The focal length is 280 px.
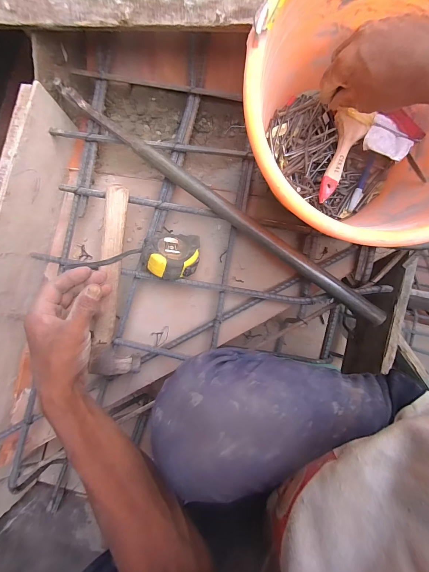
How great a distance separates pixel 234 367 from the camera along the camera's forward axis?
0.985 feet

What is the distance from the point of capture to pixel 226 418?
0.811 ft

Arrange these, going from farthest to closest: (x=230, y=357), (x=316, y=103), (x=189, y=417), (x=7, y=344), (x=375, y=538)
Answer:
(x=7, y=344) > (x=316, y=103) > (x=230, y=357) > (x=189, y=417) > (x=375, y=538)

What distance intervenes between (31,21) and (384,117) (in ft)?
1.663

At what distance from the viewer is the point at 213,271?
1.656 feet

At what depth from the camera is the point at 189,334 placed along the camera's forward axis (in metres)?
0.474

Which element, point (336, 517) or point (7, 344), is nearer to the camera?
point (336, 517)

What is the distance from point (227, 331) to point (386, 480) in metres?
0.309

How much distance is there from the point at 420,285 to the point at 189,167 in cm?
124.2

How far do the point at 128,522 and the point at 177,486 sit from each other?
4.32 inches

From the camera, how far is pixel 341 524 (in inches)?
7.89

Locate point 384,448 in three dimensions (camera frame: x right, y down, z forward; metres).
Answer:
(0.124, 0.119, 0.202)

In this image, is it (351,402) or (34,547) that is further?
(34,547)

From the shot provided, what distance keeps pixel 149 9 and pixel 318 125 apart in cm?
27.6

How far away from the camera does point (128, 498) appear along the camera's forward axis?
30.4 centimetres

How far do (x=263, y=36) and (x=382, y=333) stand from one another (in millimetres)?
597

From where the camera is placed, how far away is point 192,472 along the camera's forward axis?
239mm

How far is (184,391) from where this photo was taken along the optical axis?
264 millimetres

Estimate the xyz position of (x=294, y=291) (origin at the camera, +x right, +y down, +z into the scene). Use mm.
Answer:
(141, 10, 487)

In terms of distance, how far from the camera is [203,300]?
1.653ft

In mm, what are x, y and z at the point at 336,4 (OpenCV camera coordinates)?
(136, -314, 308)

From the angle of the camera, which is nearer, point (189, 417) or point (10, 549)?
point (189, 417)

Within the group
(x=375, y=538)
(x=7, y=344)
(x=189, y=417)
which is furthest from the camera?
(x=7, y=344)
